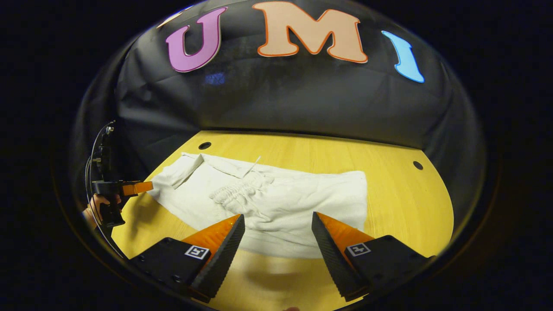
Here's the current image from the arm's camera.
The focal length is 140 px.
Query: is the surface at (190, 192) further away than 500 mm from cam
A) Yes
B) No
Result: B) No
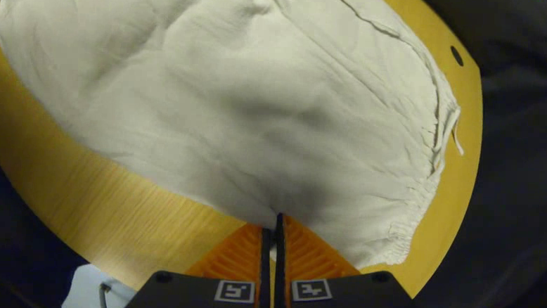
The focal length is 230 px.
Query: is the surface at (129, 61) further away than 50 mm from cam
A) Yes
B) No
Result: A) Yes
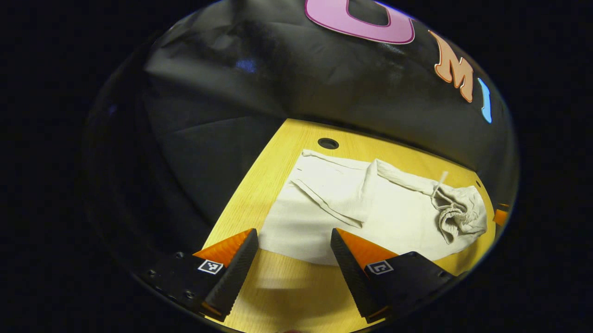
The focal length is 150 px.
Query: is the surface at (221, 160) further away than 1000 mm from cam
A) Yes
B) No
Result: B) No
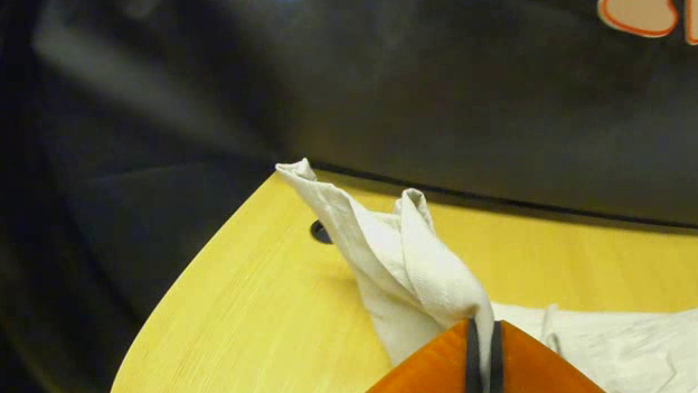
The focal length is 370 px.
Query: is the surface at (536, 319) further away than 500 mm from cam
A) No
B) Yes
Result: A) No
